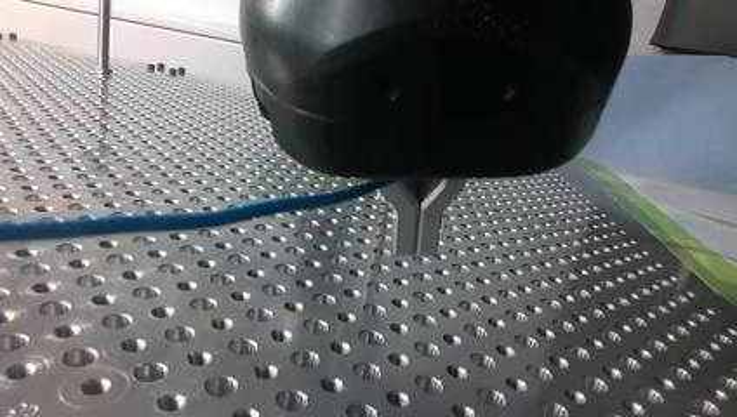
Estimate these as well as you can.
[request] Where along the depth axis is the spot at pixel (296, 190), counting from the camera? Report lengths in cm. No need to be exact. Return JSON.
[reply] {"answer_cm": 33}
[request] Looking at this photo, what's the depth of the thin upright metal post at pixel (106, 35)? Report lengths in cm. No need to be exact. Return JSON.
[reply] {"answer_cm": 58}
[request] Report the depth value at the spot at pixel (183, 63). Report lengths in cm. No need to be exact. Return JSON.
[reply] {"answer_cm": 118}
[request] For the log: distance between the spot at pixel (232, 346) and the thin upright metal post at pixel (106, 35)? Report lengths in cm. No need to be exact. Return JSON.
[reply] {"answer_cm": 54}
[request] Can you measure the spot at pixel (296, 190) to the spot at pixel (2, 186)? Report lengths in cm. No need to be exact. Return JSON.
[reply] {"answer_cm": 15}
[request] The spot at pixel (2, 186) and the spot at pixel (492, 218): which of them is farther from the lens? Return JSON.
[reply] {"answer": "spot at pixel (492, 218)"}
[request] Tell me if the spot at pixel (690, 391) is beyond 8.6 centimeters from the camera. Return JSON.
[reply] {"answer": true}
